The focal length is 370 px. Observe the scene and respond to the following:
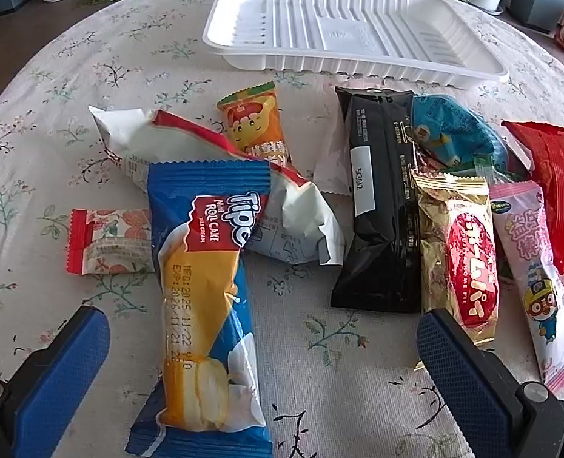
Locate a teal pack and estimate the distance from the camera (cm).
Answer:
(453, 128), 25.3 cm

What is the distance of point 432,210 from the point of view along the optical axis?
7.06 inches

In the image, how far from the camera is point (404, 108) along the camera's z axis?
0.24 metres

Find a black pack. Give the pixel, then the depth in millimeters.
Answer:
(380, 204), 205 millimeters

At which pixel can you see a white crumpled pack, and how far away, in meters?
[299, 219], 0.188 meters

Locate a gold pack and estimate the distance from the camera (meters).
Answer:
[459,253], 0.173 meters

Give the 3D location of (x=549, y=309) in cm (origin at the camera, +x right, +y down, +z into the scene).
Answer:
(15.8, 5.0, 17.7)

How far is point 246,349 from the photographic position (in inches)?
6.26

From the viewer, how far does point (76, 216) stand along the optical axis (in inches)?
8.50

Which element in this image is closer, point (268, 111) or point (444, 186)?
point (444, 186)

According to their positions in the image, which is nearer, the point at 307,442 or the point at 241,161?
the point at 307,442

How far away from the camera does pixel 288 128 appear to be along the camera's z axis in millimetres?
303

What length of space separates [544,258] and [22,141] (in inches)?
16.82

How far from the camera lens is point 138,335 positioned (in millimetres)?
189

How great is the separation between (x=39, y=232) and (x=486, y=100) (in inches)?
17.26

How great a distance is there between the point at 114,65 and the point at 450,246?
380 mm

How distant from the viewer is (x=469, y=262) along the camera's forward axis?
0.569 feet

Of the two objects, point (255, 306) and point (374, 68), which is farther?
point (374, 68)

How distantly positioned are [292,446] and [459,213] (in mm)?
143

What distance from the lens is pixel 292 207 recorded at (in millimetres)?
189

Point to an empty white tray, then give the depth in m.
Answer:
[352,28], 0.413 m

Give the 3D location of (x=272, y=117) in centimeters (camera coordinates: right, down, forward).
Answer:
(-0.7, -8.2, 26.6)

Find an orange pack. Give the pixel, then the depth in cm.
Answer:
(256,119), 26.4 cm
